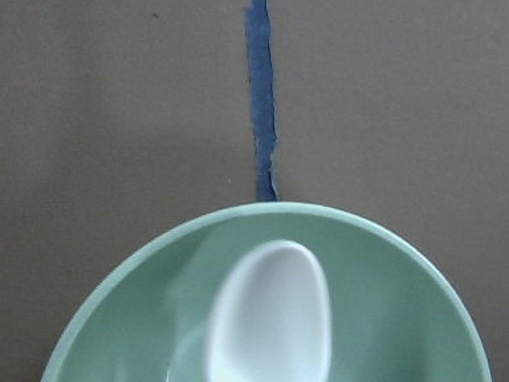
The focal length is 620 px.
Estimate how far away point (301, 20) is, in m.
0.23
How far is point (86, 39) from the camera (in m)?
0.21
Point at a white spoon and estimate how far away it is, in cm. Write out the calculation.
Location: (269, 341)
Edge pixels: (206, 372), (328, 372)
Span in the image = 328 - 206 = 122 px
Real span: about 3.5 cm
Depth = focal length * real span / span in the image = 620 * 3.5 / 122 = 17.8 cm
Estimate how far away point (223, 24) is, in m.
0.22
